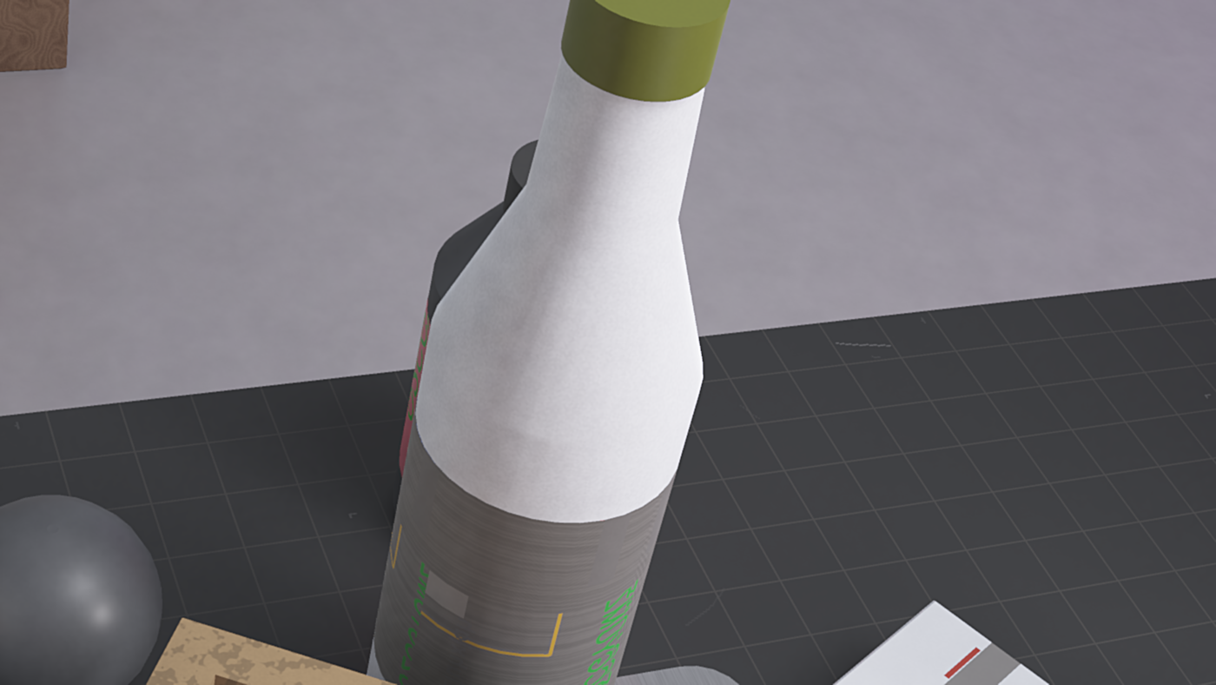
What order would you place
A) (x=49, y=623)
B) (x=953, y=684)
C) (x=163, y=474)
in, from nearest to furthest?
(x=49, y=623) < (x=953, y=684) < (x=163, y=474)

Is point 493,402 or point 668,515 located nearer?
point 493,402

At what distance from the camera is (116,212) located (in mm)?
1910

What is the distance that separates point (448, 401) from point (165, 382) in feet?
4.358

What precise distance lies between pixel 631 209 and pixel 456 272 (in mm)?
141

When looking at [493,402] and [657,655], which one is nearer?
[493,402]

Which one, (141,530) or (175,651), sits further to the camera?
(141,530)

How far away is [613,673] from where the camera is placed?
0.533 metres

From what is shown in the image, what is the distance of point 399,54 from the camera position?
217.3 centimetres

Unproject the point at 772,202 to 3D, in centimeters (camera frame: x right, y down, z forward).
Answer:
(15.5, -13.2, 210.5)

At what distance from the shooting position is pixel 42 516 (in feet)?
1.751

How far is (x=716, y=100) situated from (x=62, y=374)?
75.8 cm

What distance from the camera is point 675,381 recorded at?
1.543ft

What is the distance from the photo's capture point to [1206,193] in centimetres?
226.0

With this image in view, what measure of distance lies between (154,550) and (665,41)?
0.256 m

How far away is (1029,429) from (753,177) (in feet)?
4.680

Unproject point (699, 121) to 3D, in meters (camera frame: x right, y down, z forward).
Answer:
(0.089, -0.216, 2.185)

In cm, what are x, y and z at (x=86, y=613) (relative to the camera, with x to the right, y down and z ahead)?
(-12.2, 6.3, 52.5)

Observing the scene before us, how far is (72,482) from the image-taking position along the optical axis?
0.618 metres

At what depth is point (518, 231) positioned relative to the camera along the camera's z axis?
0.456 m

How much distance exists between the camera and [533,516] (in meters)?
0.476

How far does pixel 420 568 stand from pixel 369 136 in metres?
1.587

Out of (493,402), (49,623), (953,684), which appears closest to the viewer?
(493,402)
